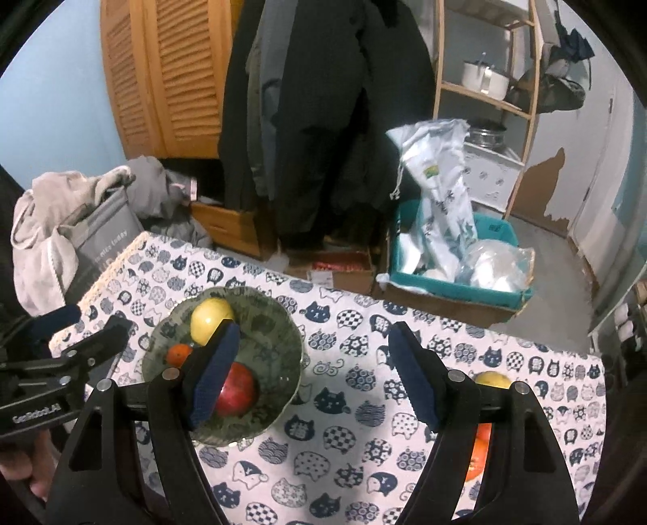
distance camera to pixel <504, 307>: 43.0 cm.
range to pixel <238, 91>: 46.8 cm.
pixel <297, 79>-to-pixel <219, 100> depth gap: 16.5 cm.
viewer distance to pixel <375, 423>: 25.9 cm.
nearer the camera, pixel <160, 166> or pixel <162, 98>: Pixel <162, 98>.
